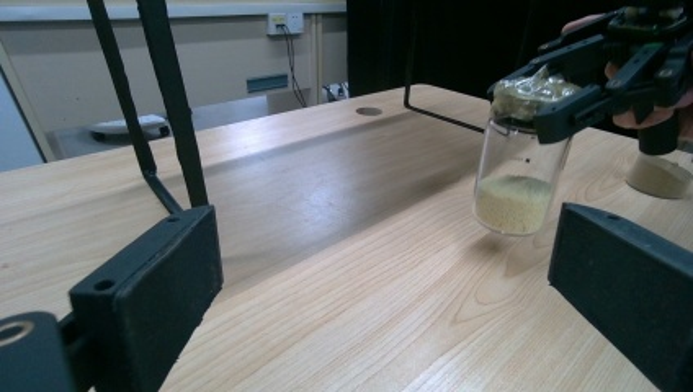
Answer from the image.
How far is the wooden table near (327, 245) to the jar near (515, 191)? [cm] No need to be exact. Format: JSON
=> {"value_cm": 17}
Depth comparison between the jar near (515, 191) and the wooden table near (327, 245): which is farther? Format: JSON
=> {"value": "wooden table"}
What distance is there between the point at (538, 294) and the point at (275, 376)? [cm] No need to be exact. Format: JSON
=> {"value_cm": 22}
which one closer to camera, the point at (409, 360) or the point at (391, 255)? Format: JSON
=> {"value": "point at (409, 360)"}
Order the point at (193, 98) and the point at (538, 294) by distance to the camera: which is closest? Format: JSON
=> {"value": "point at (538, 294)"}
